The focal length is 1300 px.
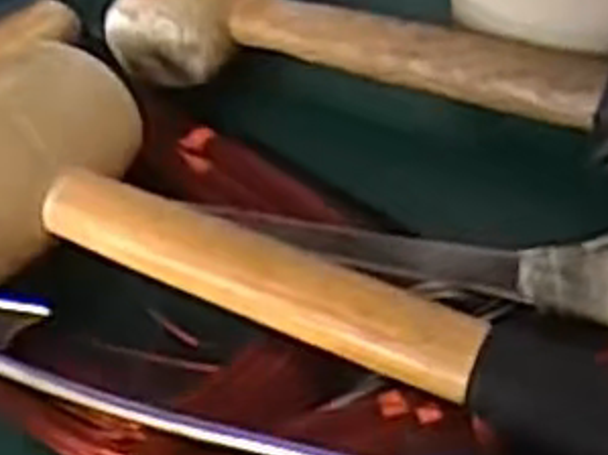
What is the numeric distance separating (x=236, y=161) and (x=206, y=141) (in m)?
0.014

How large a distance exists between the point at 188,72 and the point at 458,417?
17.1cm

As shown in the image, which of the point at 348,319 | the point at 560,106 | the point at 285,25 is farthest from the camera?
the point at 285,25

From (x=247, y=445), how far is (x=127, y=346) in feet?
0.213

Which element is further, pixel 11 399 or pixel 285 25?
pixel 285 25

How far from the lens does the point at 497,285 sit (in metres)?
0.390

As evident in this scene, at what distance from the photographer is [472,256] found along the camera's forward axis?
1.304ft

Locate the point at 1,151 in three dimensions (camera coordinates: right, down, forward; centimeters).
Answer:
(-9.1, -2.3, 40.4)

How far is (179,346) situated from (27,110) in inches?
3.43

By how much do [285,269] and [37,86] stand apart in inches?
3.96

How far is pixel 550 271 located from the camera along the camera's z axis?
38.6 centimetres

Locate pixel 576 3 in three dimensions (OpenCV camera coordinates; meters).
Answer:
(0.089, -0.074, 0.419)

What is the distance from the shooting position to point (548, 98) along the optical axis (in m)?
0.424

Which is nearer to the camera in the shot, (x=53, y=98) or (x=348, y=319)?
(x=348, y=319)

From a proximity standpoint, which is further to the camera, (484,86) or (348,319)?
(484,86)

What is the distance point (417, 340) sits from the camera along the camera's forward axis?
0.365 m

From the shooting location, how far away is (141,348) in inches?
16.11

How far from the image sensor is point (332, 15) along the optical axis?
46.6 cm

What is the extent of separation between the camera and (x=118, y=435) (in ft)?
1.270

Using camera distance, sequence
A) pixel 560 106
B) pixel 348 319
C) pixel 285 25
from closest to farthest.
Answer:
pixel 348 319 < pixel 560 106 < pixel 285 25

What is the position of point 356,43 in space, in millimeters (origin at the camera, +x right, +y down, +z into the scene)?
(18, -64, 453)

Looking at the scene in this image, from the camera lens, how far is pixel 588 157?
1.436ft

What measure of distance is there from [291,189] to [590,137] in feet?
0.341
